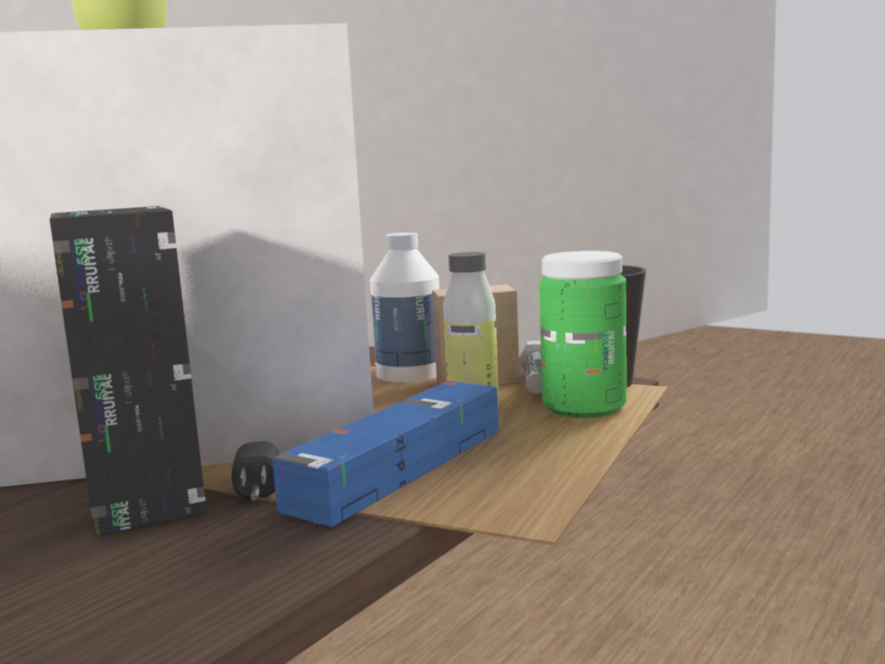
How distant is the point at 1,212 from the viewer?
1.855 feet

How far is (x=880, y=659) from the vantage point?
1.822m

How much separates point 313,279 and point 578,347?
0.697 feet

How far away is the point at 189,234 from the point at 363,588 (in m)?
0.273

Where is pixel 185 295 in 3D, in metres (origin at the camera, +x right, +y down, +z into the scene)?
(-0.179, -0.025, 0.596)

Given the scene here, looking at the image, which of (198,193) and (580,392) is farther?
(580,392)

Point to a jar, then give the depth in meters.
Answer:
(583, 333), 0.666 meters

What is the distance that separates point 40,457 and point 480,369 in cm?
33.1

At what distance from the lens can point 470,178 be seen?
4.016 meters

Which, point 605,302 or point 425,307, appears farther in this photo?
point 425,307

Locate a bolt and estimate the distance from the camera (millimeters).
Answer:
(532, 365), 762 millimeters

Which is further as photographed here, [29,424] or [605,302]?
[605,302]

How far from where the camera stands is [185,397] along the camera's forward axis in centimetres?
51.7

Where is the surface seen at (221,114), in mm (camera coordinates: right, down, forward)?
(-149, -146, 578)

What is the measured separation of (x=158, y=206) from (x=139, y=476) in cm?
16.8

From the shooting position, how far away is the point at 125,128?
56.9 cm

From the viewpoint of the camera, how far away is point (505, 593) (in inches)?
85.55

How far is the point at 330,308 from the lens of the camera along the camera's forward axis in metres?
0.616

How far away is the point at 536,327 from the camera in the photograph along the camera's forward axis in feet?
14.405
